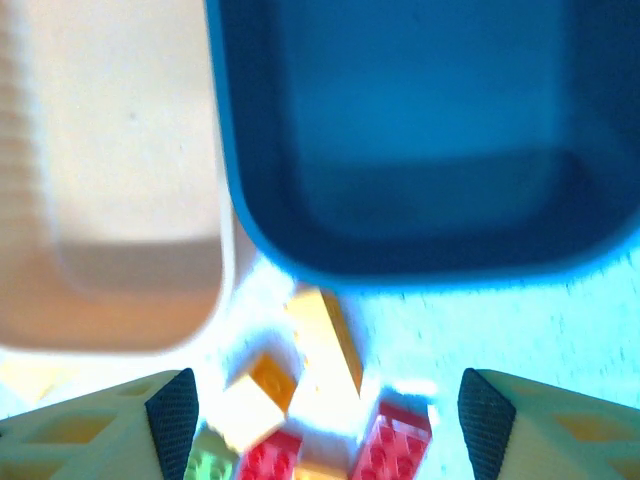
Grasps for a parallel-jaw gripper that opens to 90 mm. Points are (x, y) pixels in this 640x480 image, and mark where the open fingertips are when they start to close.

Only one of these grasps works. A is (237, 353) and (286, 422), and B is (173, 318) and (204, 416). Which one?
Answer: A

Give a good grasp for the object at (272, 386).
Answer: [[231, 358], [285, 423]]

